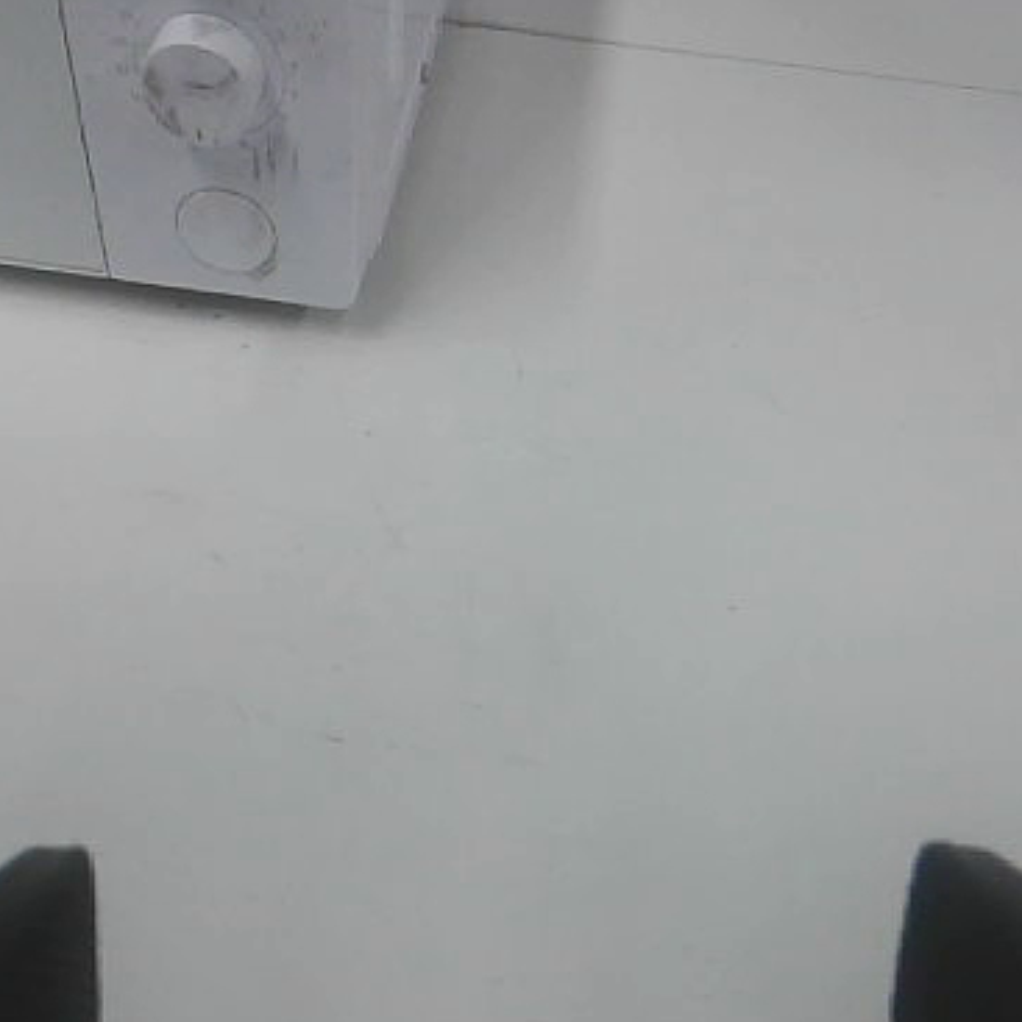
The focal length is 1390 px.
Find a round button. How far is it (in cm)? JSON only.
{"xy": [229, 232], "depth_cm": 49.5}
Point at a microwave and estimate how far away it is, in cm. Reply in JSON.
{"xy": [190, 129], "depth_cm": 44.6}
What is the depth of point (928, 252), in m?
0.598
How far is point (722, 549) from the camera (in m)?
0.478
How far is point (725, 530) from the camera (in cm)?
48.4
